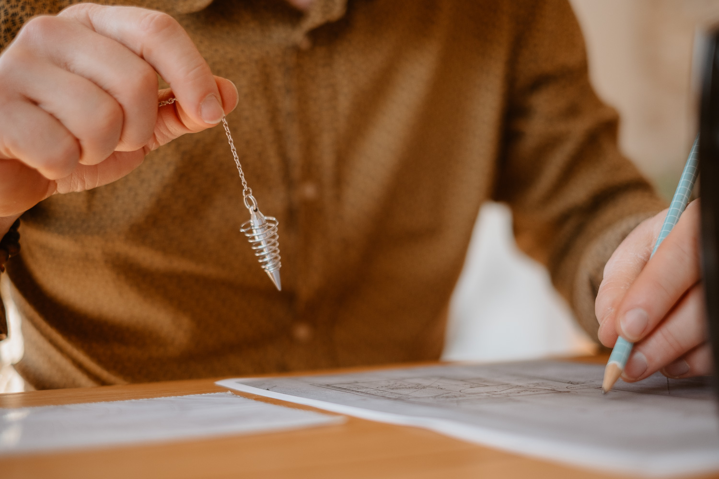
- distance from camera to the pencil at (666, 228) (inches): 13.0
